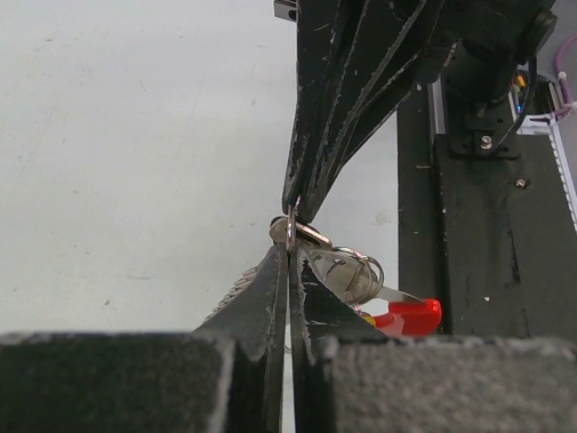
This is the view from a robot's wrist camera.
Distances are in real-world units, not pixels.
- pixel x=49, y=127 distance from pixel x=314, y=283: 500 mm
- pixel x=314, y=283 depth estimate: 110 mm
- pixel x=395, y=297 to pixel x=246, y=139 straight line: 335 mm
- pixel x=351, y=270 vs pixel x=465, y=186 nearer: pixel x=351, y=270
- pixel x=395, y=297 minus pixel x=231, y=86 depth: -349 mm
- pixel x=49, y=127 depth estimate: 507 mm
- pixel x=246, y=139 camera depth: 484 mm
